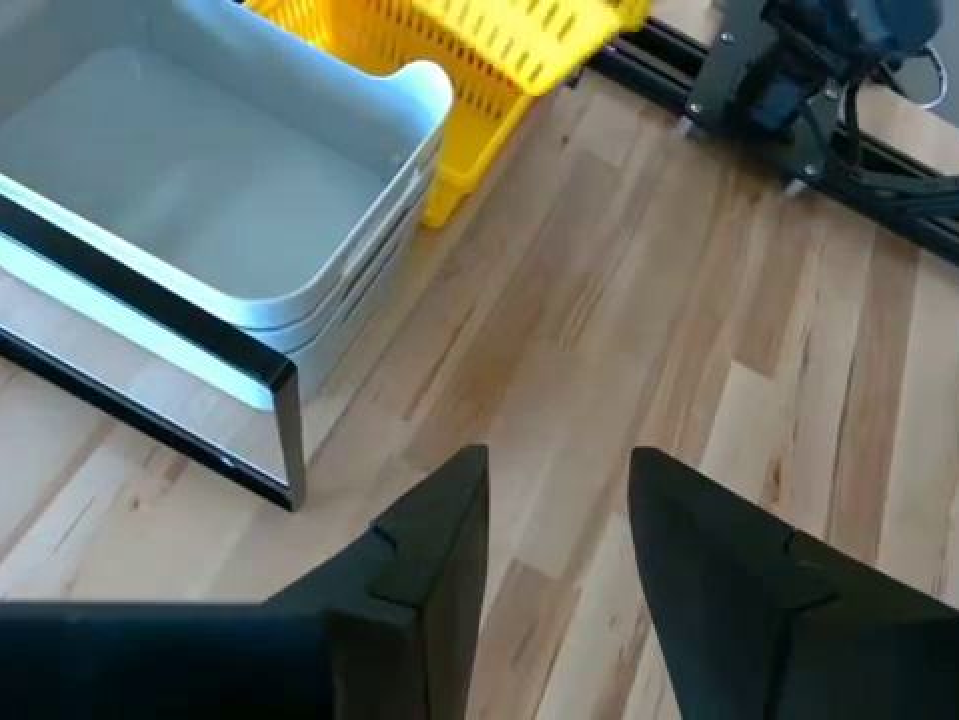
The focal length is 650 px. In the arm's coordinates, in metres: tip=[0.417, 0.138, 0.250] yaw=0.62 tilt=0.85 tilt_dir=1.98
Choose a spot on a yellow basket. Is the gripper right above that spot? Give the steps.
Yellow basket: at (376, 33)
Where the gripper would land: (418, 627)
Offset right in the picture ≈ -0.059 m
Offset up in the picture ≈ 0.352 m
Picture right, in the arm's axes = (cos(yaw), sin(yaw)) = (cos(0.62), sin(0.62)) = (0.814, 0.581)
Picture up, in the arm's axes = (-sin(yaw), cos(yaw)) = (-0.581, 0.814)
Move = offset right * picture right + offset up * picture up = -0.059 * (0.814, 0.581) + 0.352 * (-0.581, 0.814) = (-0.253, 0.252) m
Goal = tip + move = (0.417, 0.138) + (-0.253, 0.252) = (0.164, 0.390) m
Length of the move = sqrt((-0.253)^2 + 0.252^2) = 0.357 m
Lined up (within 0.02 m)? 0.357 >= 0.02, so no
